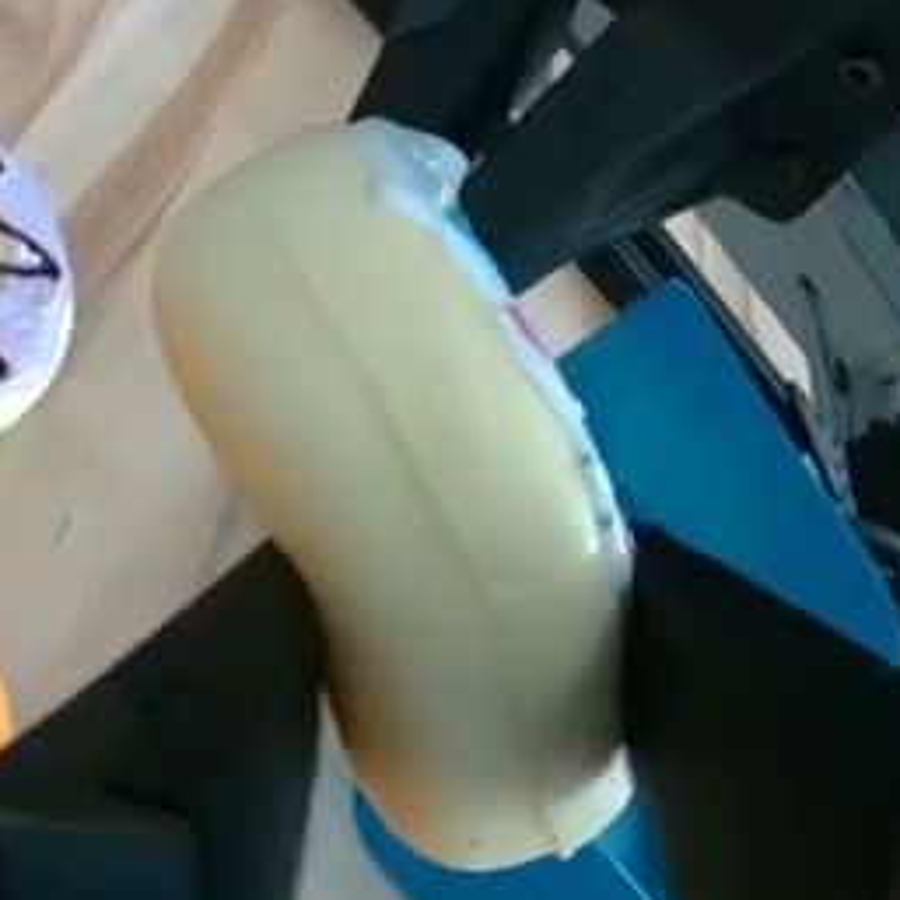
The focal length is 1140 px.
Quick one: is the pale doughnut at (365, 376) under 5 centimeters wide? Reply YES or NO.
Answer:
YES.
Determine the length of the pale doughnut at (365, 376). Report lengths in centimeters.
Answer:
6.7 centimeters.
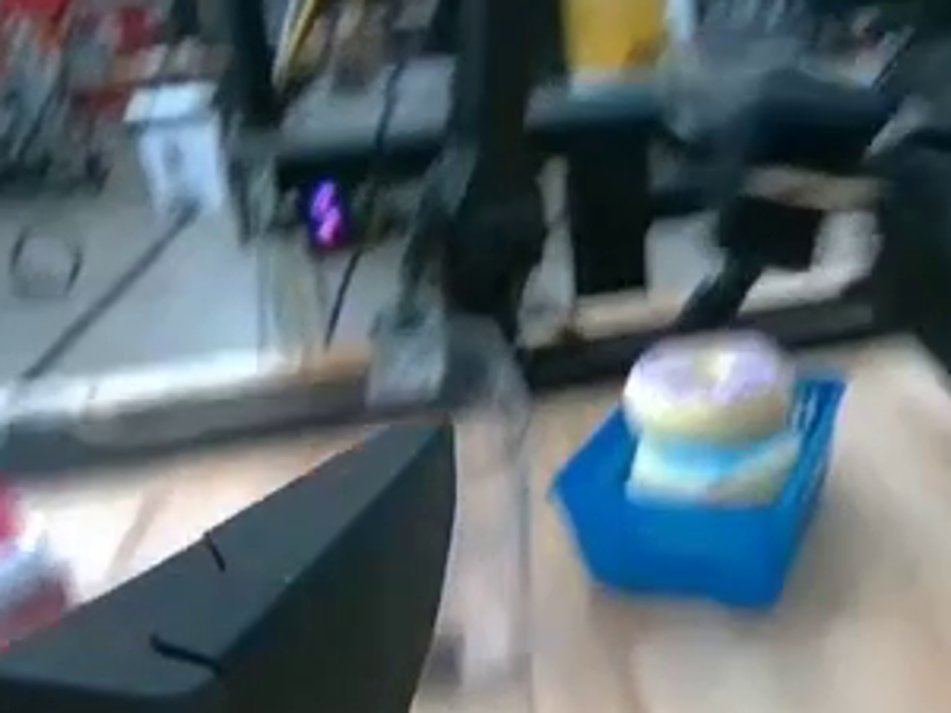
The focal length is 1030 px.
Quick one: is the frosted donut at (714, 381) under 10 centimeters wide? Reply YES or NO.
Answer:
YES.
